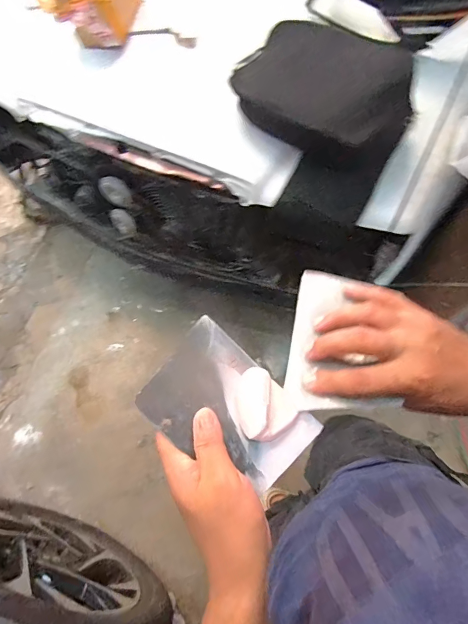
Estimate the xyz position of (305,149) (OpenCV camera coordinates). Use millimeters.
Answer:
(170, -389, 909)

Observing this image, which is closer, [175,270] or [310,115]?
[310,115]

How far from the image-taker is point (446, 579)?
26.6 centimetres

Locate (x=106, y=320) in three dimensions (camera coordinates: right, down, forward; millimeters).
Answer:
(-552, 35, 1647)

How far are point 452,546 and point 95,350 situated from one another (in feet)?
4.99

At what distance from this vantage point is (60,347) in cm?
158.6

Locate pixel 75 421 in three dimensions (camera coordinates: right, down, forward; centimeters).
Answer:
(-61.5, 42.6, 148.0)

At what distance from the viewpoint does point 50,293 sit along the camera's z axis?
1.72 metres

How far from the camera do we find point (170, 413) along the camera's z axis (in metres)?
0.32

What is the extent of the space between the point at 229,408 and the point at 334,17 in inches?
43.84

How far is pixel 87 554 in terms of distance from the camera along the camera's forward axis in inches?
44.44

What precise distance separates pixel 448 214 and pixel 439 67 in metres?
0.39

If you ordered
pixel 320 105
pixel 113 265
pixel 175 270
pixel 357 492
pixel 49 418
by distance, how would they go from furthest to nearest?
1. pixel 113 265
2. pixel 49 418
3. pixel 175 270
4. pixel 320 105
5. pixel 357 492

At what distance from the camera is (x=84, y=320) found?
1638 mm

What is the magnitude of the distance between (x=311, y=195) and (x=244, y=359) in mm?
743

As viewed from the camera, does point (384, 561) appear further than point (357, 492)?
No

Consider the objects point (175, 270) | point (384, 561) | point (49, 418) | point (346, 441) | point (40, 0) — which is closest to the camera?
point (384, 561)

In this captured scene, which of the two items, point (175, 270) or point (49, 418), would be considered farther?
point (49, 418)

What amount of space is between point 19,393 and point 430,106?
173.0cm

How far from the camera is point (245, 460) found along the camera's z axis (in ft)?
1.04

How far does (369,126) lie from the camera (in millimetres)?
845

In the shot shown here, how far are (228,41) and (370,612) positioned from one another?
1148 millimetres

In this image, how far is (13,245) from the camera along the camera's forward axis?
69.71 inches
